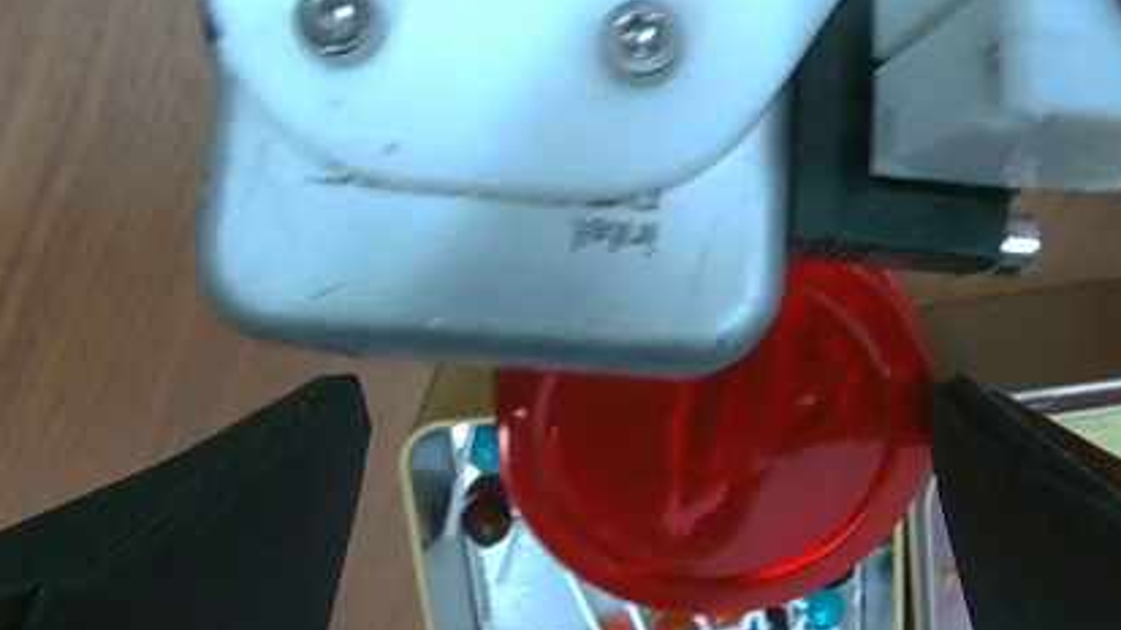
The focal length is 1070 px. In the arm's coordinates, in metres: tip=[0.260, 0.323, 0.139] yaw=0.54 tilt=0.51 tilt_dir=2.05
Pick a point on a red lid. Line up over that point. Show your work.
Red lid: pixel (734, 490)
Going straight down, the gripper lands at: (641, 397)
Offset right in the image ≈ 0.013 m
Offset up in the image ≈ -0.012 m
Image right, in the arm's axes = (cos(yaw), sin(yaw)) = (cos(0.54), sin(0.54)) = (0.858, 0.514)
Image up, in the arm's axes = (-sin(yaw), cos(yaw)) = (-0.514, 0.858)
Move = offset right * image right + offset up * image up = 0.013 * (0.858, 0.514) + (-0.012) * (-0.514, 0.858) = (0.017, -0.004) m
New position = tip + move = (0.260, 0.323) + (0.017, -0.004) = (0.277, 0.319) m
Distance to move = sqrt(0.017^2 + (-0.004)^2) = 0.017 m
Lined up already (within 0.02 m)? 0.017 < 0.02, so yes
